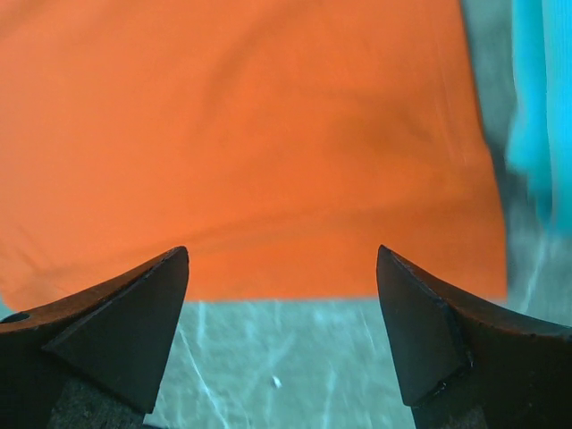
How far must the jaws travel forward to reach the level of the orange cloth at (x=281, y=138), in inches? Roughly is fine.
~4 inches
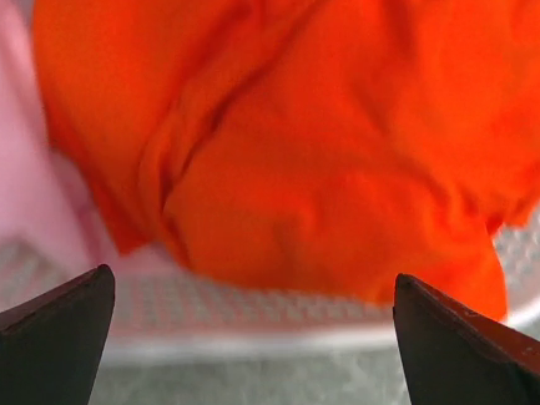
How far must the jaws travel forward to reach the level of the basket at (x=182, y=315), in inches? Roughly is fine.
~1 inch
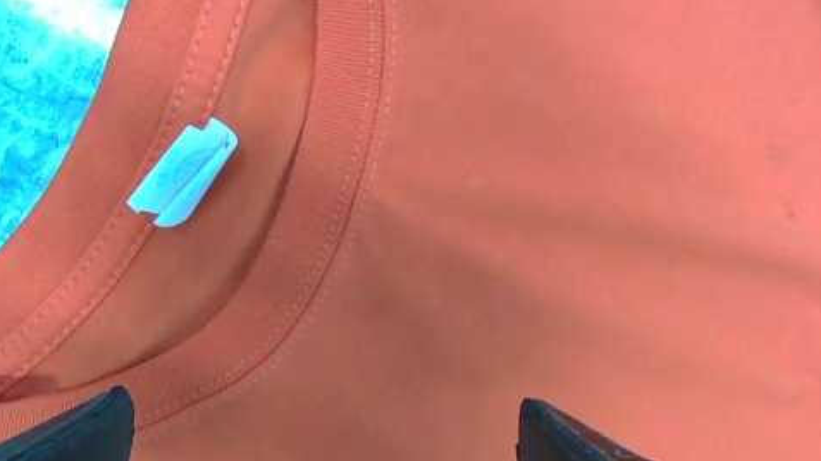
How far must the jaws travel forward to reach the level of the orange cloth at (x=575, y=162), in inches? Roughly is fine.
~4 inches
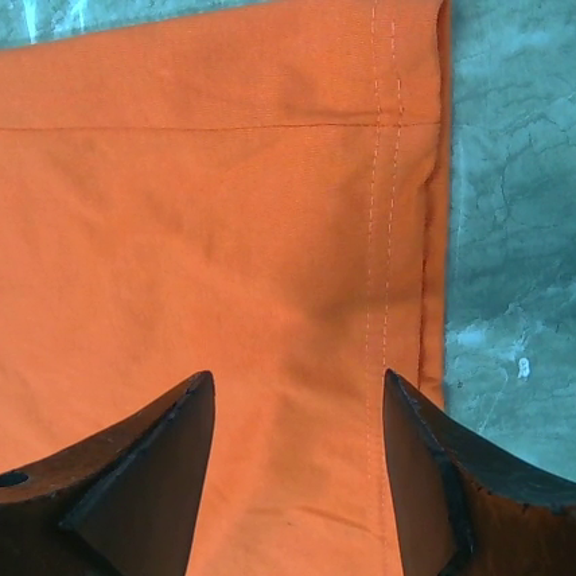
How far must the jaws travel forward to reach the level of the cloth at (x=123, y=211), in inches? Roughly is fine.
~3 inches
